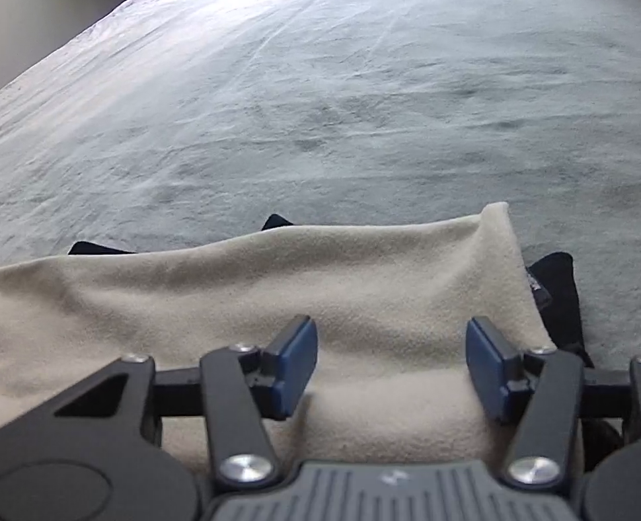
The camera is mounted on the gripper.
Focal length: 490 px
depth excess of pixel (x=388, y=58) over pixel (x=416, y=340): 0.291 m
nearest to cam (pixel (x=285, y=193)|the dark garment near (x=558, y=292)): the dark garment near (x=558, y=292)
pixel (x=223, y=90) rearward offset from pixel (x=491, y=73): 0.139 m
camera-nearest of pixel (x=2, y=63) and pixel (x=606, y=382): pixel (x=606, y=382)
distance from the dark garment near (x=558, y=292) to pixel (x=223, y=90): 0.435 m
